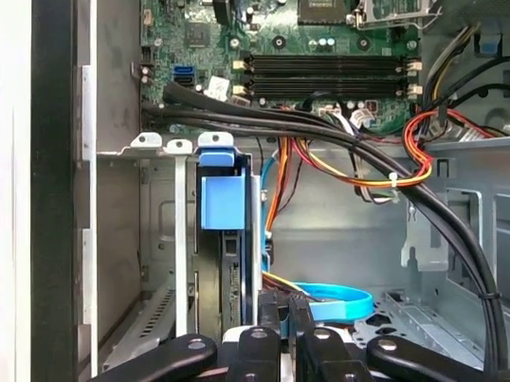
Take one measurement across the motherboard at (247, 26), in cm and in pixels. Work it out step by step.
Real size ≈ 24.5 cm
Opposite edges: (141, 25), (418, 29)
Size in pixels = √((418 - 141)² + (29 - 25)²) = 277 px
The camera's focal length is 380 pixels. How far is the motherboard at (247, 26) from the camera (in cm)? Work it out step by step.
Depth = focal length × real size / size in pixels = 380 × 24.5 / 277 = 33.6 cm
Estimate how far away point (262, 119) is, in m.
0.258
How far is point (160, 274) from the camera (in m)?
0.336
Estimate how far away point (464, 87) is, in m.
0.342
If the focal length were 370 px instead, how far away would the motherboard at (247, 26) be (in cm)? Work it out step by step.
Depth = focal length × real size / size in pixels = 370 × 24.5 / 277 = 32.7 cm
